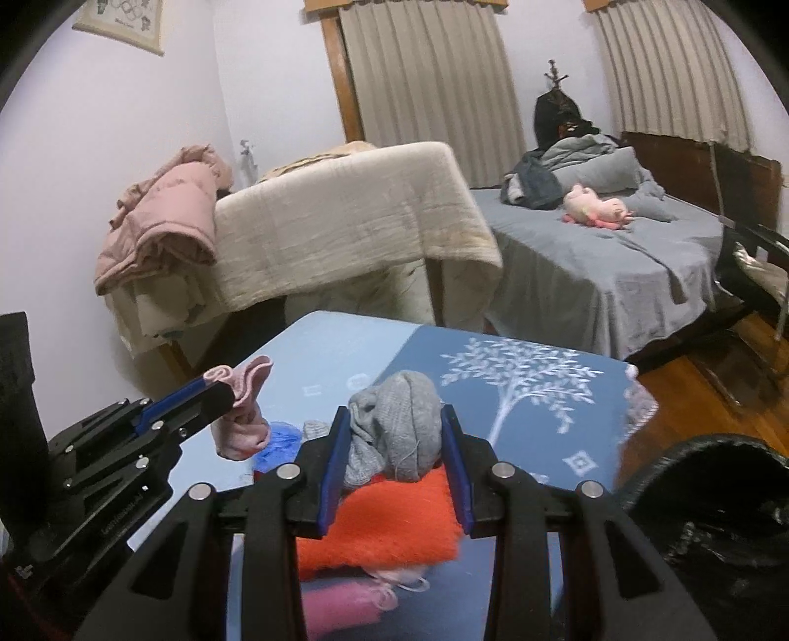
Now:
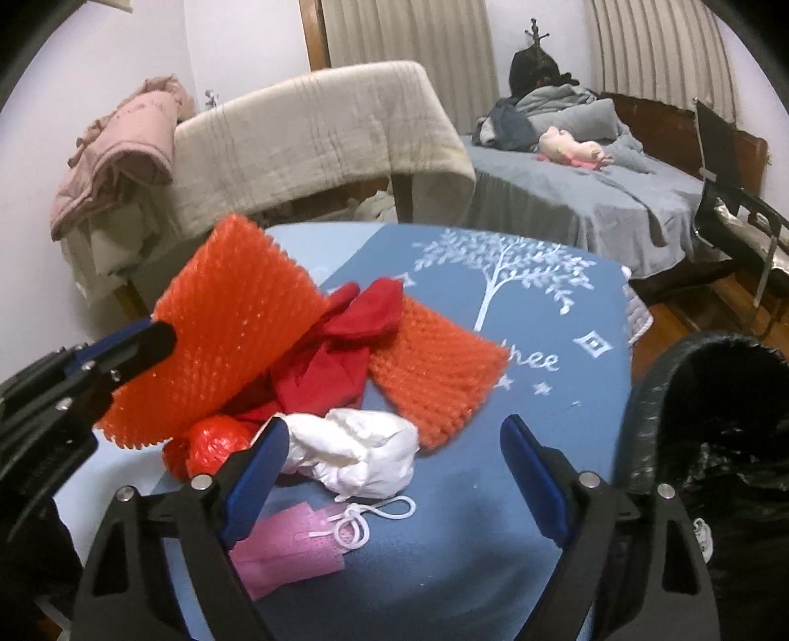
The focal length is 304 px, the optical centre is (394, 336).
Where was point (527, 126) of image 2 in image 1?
[553, 182]
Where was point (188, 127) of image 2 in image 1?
[228, 206]
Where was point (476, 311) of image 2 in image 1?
[488, 433]
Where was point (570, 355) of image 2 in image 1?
[558, 474]
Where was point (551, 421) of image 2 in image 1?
hidden
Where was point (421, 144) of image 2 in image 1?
[451, 231]
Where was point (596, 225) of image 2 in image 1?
[617, 295]
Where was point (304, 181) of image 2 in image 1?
[342, 266]
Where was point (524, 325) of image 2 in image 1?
[526, 446]
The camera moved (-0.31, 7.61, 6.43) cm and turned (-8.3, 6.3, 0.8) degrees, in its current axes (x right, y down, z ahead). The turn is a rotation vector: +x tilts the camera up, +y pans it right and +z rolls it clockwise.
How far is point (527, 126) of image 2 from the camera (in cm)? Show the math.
In image 1: (553, 182)
Lens distortion: too large to triangulate
Depth by eye ≈ 119.9 cm
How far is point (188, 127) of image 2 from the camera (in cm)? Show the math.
In image 1: (228, 206)
Lens distortion: too large to triangulate
Depth by eye ≈ 41.5 cm
